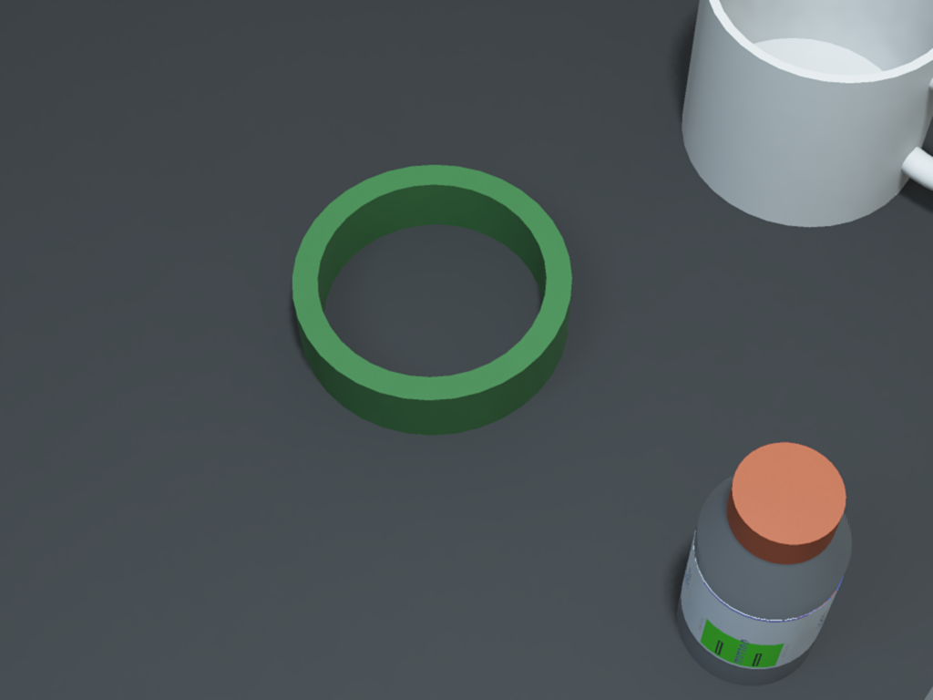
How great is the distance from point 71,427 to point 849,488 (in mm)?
256

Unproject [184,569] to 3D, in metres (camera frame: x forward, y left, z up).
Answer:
(0.548, 0.089, -0.069)

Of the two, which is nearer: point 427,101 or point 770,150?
point 770,150

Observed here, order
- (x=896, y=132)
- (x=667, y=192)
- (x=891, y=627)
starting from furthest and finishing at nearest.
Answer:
(x=667, y=192), (x=896, y=132), (x=891, y=627)

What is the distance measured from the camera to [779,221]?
0.61 m

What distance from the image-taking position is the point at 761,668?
0.51m

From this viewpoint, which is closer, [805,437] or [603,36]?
[805,437]

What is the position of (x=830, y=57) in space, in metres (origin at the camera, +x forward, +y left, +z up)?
(0.645, -0.136, 0.109)

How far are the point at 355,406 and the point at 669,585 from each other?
0.385ft

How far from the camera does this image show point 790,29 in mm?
646

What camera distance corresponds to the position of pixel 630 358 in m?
0.58

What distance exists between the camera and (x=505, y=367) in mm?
556

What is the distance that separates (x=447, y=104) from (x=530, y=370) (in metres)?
0.13

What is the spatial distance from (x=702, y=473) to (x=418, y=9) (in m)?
0.22

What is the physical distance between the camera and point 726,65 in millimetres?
566

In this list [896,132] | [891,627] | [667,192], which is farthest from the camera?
[667,192]

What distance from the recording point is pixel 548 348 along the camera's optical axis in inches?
22.15

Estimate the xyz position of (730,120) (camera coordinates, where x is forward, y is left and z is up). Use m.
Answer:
(0.583, -0.089, 0.077)

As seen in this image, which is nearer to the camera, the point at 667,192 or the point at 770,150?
the point at 770,150

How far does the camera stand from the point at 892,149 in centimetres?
58.2

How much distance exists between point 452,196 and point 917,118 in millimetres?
158

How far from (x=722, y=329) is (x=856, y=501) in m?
0.08

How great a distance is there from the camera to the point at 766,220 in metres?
0.61
